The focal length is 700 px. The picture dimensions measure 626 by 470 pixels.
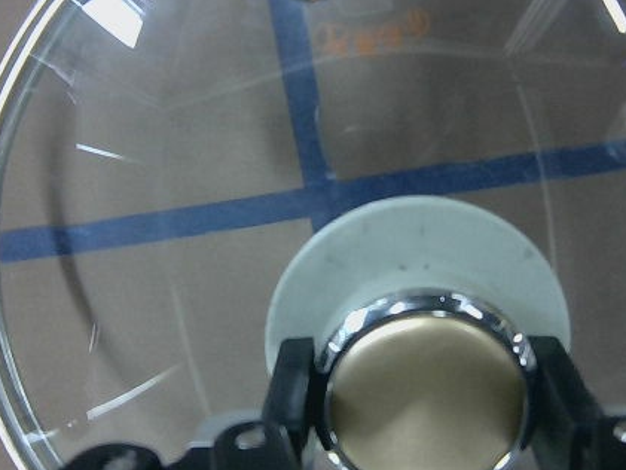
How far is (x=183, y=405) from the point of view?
26.4 centimetres

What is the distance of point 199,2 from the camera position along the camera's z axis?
8.66 inches

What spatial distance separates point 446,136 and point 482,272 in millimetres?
86

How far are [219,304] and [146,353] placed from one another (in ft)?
0.111

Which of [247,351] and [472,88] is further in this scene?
[247,351]

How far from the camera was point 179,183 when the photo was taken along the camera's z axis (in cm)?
23.8

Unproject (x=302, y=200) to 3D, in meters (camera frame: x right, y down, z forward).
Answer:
(-0.003, -0.012, 0.235)

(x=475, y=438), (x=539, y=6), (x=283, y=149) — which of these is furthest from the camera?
(x=283, y=149)

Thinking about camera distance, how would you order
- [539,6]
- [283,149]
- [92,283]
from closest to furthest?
[539,6]
[283,149]
[92,283]

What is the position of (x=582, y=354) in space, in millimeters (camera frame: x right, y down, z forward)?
(95, 43, 241)

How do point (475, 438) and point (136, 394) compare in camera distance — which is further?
point (136, 394)

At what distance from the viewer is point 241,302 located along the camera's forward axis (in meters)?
0.249

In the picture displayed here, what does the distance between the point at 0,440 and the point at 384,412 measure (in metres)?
0.197

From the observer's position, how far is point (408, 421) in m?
0.133

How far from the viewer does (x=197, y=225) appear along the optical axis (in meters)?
0.242

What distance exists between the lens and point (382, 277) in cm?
15.0

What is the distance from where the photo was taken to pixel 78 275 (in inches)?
9.92

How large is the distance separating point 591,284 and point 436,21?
0.340ft

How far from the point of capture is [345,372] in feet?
0.437

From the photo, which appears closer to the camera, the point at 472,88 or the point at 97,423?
the point at 472,88

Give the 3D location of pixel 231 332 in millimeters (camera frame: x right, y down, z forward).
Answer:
(-29, 35, 253)

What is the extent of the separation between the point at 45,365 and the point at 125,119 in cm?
9.7

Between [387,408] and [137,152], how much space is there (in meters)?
0.140
